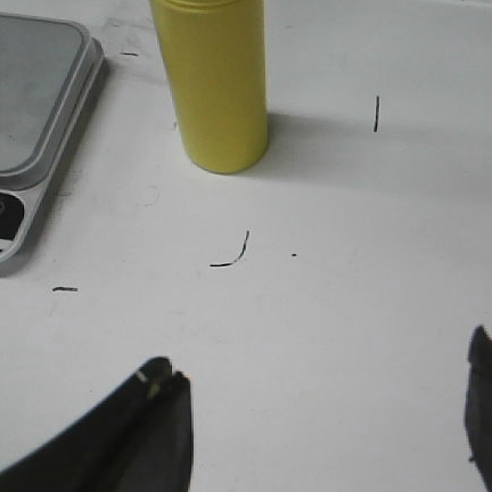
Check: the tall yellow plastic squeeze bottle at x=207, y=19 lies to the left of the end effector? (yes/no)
Yes.
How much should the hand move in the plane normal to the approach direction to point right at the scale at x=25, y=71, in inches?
Aligning the claw with the scale at x=25, y=71 in the end effector's frame takes 8.3 inches left and 1.7 inches up.
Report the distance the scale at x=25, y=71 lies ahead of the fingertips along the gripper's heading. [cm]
About 31.8 centimeters along the axis.
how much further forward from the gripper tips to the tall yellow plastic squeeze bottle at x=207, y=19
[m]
The tall yellow plastic squeeze bottle at x=207, y=19 is 0.221 meters ahead.
